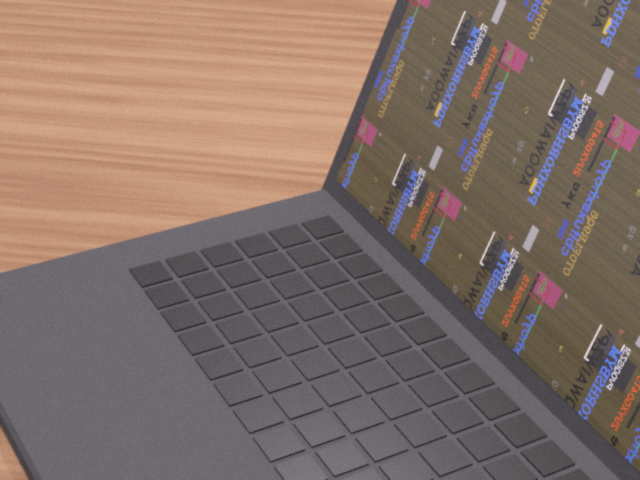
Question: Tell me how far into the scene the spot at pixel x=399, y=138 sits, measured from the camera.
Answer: ~67 centimetres

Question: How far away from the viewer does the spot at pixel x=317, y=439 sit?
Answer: ~56 centimetres

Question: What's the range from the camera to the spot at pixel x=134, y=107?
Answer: ~81 centimetres

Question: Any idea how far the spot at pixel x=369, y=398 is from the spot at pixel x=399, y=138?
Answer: ~15 centimetres

